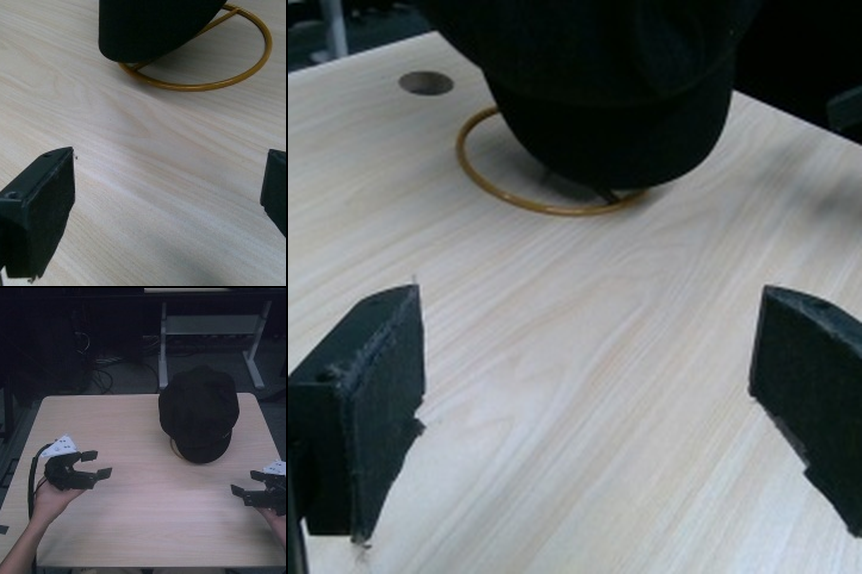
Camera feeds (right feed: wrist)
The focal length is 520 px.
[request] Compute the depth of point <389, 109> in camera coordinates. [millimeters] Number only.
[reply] 428
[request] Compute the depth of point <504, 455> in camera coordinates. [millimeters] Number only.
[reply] 239
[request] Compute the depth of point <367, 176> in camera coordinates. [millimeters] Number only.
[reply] 362
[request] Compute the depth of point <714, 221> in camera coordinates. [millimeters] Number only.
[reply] 396
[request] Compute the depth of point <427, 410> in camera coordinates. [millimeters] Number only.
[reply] 247
